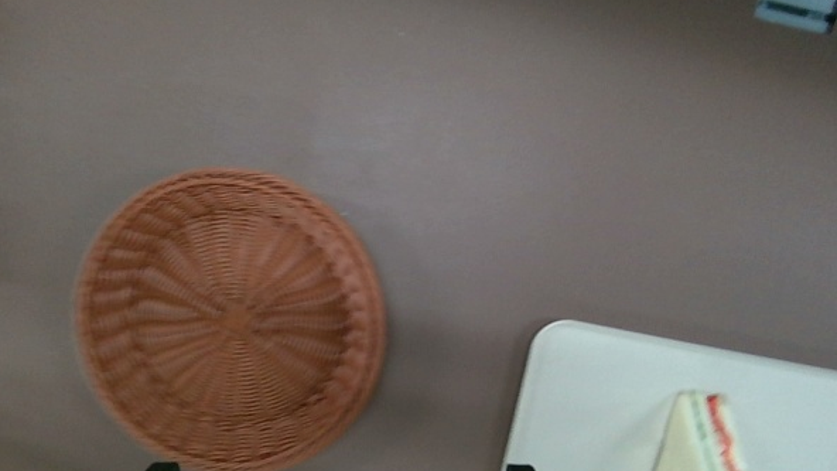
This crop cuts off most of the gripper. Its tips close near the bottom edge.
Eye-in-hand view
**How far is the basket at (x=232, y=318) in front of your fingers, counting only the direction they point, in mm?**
393 mm along the approach axis.

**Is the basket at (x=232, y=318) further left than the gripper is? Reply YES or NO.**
YES

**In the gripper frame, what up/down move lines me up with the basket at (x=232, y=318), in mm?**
The gripper should go 38 mm down.

